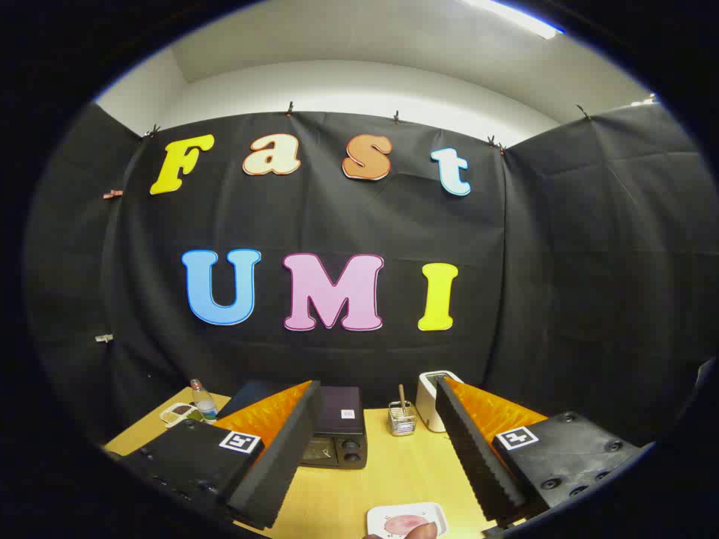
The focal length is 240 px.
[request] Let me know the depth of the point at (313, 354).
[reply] Roughly 0.804 m
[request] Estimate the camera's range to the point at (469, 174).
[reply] Roughly 0.885 m
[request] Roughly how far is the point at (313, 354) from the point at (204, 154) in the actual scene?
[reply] Roughly 1.021 m
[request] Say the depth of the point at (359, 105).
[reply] Roughly 0.822 m
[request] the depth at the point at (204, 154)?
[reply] Roughly 0.728 m
